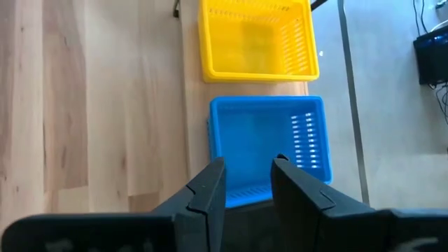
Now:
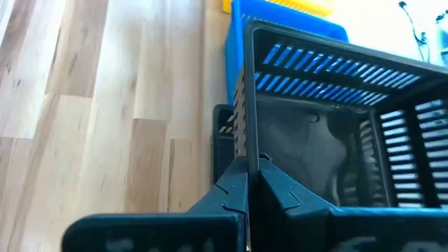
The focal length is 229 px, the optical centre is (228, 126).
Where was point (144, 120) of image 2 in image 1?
[138, 195]
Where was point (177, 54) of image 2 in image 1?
[161, 121]
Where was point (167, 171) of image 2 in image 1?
hidden
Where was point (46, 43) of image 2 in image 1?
[34, 141]
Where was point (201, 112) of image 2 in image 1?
[189, 175]
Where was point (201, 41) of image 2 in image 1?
[183, 101]
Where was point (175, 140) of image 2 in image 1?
hidden
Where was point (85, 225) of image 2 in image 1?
on the gripper
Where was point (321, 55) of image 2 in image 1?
hidden
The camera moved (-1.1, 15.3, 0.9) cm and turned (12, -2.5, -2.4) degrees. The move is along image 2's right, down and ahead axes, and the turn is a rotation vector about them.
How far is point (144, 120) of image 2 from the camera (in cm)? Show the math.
Match in image 1: (138, 195)
Lens distortion: small
Without the rotation = (138, 195) rotated by (-12, 2.5, 2.4) degrees = (138, 246)
Parallax in y = 246 − 120 = 126 px
Pixels from centre = 246 − 126 = 120 px
Depth = (focal length × move down − pixels from centre × move ahead) ÷ parallax = (229 × 15.3 − 120 × 0.9) ÷ 126 = (3503.7 − 108) ÷ 126 = 3395.7 ÷ 126 = 26.9 cm
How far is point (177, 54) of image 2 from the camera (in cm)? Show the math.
Match in image 1: (161, 121)
Lens distortion: small
Without the rotation = (161, 121) rotated by (-12, 2.5, 2.4) degrees = (170, 167)
Parallax in y = 167 − 54 = 113 px
Pixels from centre = 167 − 126 = 41 px
Depth = (focal length × move down − pixels from centre × move ahead) ÷ parallax = (229 × 15.3 − 41 × 0.9) ÷ 113 = (3503.7 − 36.9) ÷ 113 = 3466.8 ÷ 113 = 30.7 cm
